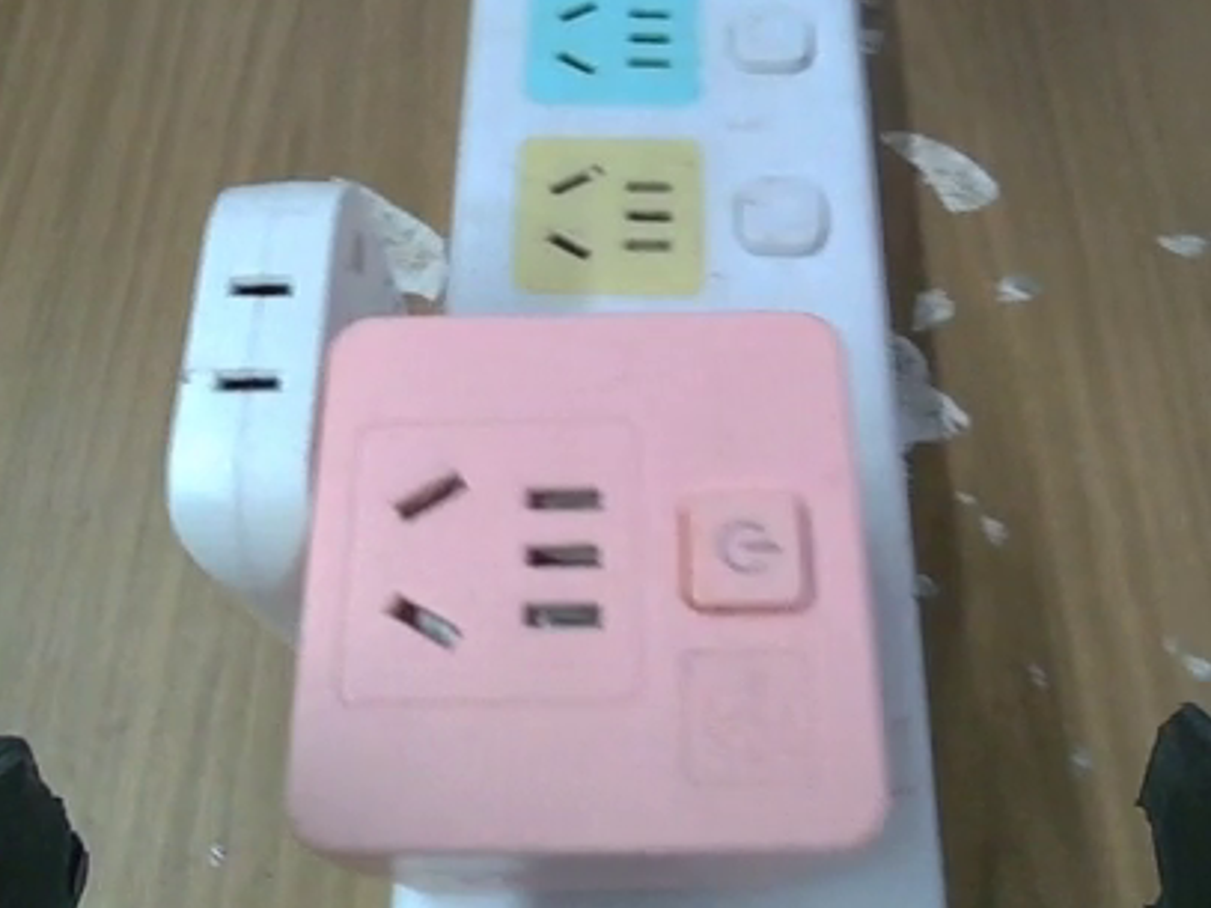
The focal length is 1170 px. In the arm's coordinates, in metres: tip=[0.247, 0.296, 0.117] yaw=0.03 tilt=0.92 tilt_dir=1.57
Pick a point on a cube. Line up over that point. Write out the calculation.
Cube: at (587, 590)
Going straight down, the gripper lands at: (603, 825)
Offset right in the picture ≈ -0.001 m
Offset up in the picture ≈ 0.023 m
Picture right, in the arm's axes = (cos(yaw), sin(yaw)) = (cos(0.03), sin(0.03)) = (1.000, 0.030)
Picture up, in the arm's axes = (-sin(yaw), cos(yaw)) = (-0.030, 1.000)
Move = offset right × picture right + offset up × picture up = -0.001 × (1.000, 0.030) + 0.023 × (-0.030, 1.000) = (-0.002, 0.023) m
Target = tip + move = (0.247, 0.296) + (-0.002, 0.023) = (0.245, 0.319) m
Distance to move = √((-0.002)² + 0.023²) = 0.023 m
Lined up before moving (within 0.02 m)? 0.023 ≥ 0.02, so no
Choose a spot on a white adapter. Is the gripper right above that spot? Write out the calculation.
White adapter: at (257, 367)
Going straight down, the gripper lands at: (603, 825)
Offset right in the picture ≈ -0.039 m
Offset up in the picture ≈ 0.051 m
Picture right, in the arm's axes = (cos(yaw), sin(yaw)) = (cos(0.03), sin(0.03)) = (1.000, 0.030)
Picture up, in the arm's axes = (-sin(yaw), cos(yaw)) = (-0.030, 1.000)
Move = offset right × picture right + offset up × picture up = -0.039 × (1.000, 0.030) + 0.051 × (-0.030, 1.000) = (-0.041, 0.050) m
Target = tip + move = (0.247, 0.296) + (-0.041, 0.050) = (0.206, 0.346) m
Distance to move = √((-0.041)² + 0.050²) = 0.065 m
Lined up (within 0.02 m)? 0.065 ≥ 0.02, so no
